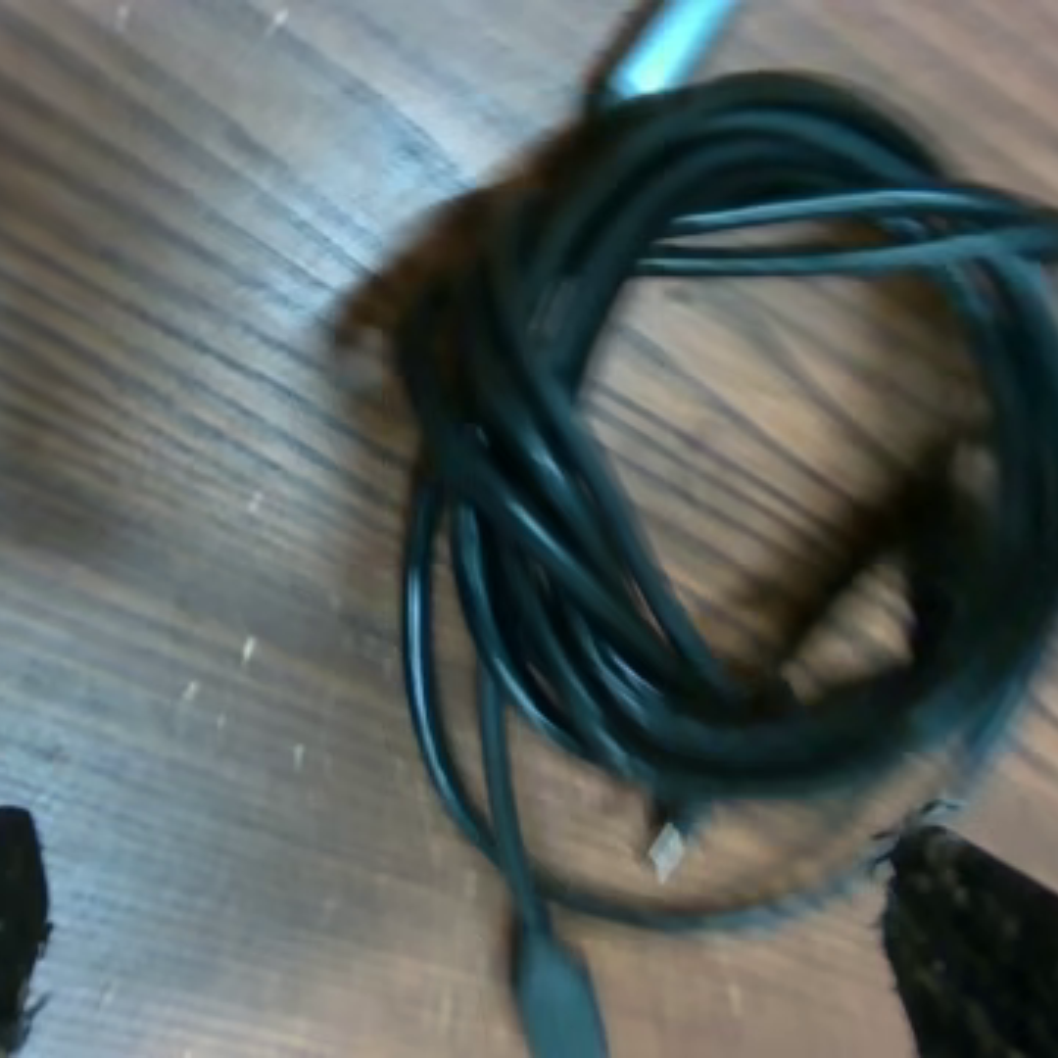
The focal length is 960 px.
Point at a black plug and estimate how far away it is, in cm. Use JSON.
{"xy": [556, 1009], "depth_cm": 17.2}
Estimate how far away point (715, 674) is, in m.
0.130
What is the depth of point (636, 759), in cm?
12.6
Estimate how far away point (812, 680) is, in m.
0.183
